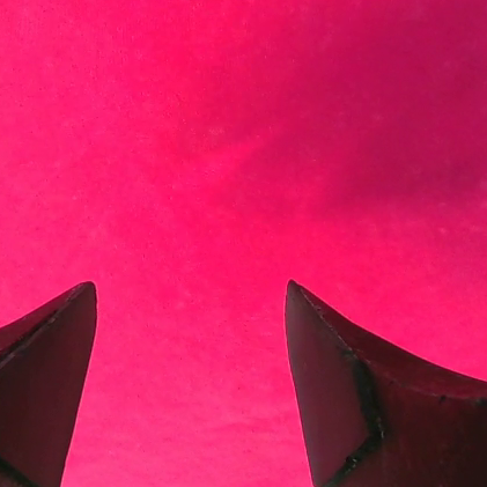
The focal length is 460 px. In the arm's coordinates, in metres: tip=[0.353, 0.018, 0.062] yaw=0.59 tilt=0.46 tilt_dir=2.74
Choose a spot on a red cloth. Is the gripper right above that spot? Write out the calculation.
Red cloth: pixel (184, 135)
Where the gripper would land: (224, 227)
Offset right in the picture ≈ -0.017 m
Offset up in the picture ≈ 0.038 m
Picture right, in the arm's axes = (cos(yaw), sin(yaw)) = (cos(0.59), sin(0.59)) = (0.831, 0.556)
Picture up, in the arm's axes = (-sin(yaw), cos(yaw)) = (-0.556, 0.831)
Move = offset right * picture right + offset up * picture up = -0.017 * (0.831, 0.556) + 0.038 * (-0.556, 0.831) = (-0.035, 0.022) m
New position = tip + move = (0.353, 0.018) + (-0.035, 0.022) = (0.318, 0.040) m
Distance to move = sqrt((-0.035)^2 + 0.022^2) = 0.041 m
Lined up (within 0.02 m)? 0.041 >= 0.02, so no
